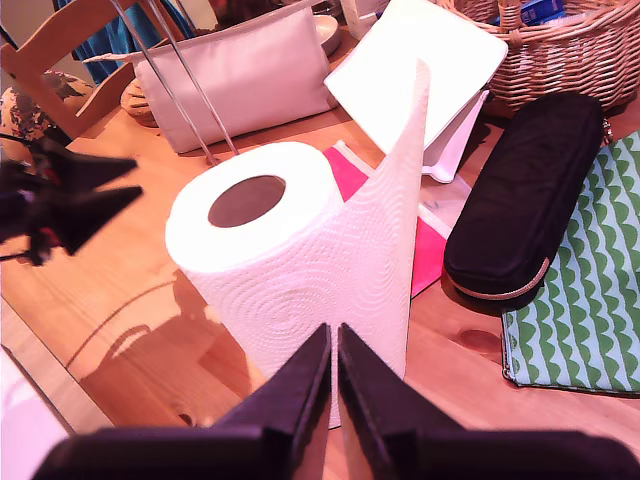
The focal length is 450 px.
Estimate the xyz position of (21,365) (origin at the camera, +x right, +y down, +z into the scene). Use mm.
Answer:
(-343, 138, 510)

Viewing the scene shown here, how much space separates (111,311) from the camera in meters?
0.52

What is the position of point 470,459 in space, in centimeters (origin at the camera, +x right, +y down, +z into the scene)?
(1.7, 2.5, 5.3)

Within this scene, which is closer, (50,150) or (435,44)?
(50,150)

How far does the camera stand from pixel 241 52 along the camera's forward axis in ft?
1.99

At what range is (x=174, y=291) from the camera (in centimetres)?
51.5

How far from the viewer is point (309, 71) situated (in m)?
0.61

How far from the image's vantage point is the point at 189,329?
0.47 metres

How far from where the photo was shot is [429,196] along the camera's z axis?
0.49 meters

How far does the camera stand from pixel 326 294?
243 millimetres

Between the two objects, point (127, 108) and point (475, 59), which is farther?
point (127, 108)

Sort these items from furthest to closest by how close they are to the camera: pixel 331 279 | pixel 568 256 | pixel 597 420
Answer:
pixel 568 256
pixel 597 420
pixel 331 279

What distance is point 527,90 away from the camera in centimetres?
46.9

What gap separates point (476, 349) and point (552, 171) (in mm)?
165

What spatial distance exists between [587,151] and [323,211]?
295 millimetres

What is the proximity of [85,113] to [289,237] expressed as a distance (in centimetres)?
79.9

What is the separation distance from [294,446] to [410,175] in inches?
7.67
